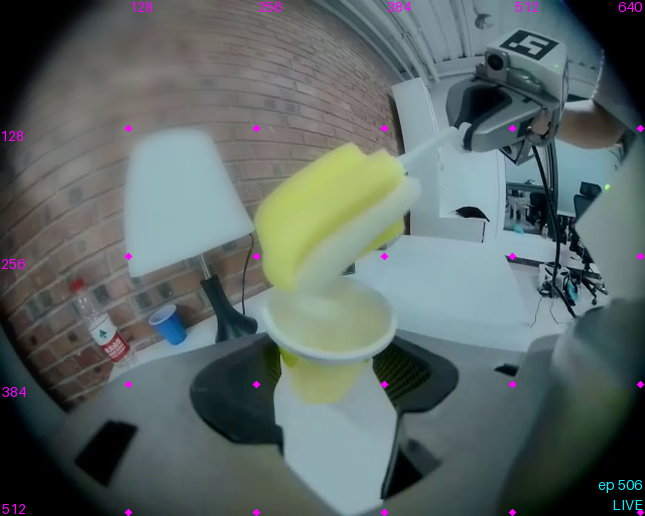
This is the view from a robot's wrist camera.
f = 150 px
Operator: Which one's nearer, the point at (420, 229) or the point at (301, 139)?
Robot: It's the point at (301, 139).
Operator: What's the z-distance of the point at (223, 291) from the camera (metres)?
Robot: The camera is 0.255 m from the point at (223, 291).
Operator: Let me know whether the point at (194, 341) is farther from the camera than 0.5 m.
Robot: No.
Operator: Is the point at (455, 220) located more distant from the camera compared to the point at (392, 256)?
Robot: Yes.
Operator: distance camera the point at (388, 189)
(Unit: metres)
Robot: The depth is 0.059 m.
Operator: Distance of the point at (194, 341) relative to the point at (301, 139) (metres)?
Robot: I'd say 0.670 m.
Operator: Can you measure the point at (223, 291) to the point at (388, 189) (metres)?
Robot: The distance is about 0.309 m.
